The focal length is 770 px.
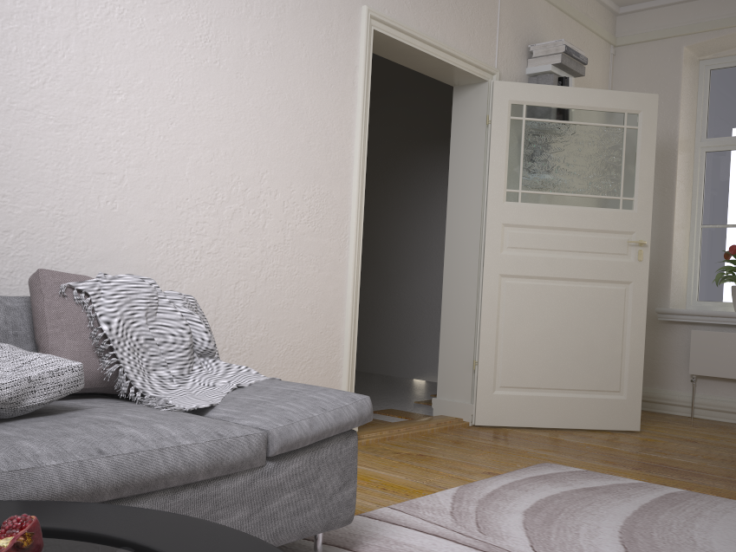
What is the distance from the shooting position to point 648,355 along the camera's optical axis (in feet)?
19.4

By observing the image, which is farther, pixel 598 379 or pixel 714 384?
pixel 714 384

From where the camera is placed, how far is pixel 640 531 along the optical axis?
8.79 ft

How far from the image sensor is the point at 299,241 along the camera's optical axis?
145 inches

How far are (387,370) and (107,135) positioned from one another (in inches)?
200

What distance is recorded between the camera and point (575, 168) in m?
4.84

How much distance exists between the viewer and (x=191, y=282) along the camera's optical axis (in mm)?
3229

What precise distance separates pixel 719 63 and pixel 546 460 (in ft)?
12.7

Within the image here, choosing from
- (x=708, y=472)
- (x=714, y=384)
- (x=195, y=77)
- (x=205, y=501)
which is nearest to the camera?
(x=205, y=501)

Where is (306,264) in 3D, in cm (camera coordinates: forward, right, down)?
(372, -30, -5)

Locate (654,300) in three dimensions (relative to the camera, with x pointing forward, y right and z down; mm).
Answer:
(5903, 2228, 189)

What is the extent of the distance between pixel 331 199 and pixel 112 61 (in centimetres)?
126

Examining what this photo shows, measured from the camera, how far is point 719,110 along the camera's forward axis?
605 centimetres

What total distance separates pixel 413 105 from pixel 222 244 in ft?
15.3

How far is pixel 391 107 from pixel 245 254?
471cm

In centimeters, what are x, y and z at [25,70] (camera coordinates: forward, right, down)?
(271, -118, -71)

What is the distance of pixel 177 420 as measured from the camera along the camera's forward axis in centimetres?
200

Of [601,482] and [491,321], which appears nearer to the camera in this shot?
[601,482]

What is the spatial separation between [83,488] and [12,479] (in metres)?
0.15

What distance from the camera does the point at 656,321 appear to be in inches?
232

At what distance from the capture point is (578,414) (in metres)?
4.80

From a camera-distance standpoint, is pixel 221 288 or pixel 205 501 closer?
pixel 205 501

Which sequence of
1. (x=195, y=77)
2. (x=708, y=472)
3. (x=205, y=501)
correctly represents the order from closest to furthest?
(x=205, y=501), (x=195, y=77), (x=708, y=472)
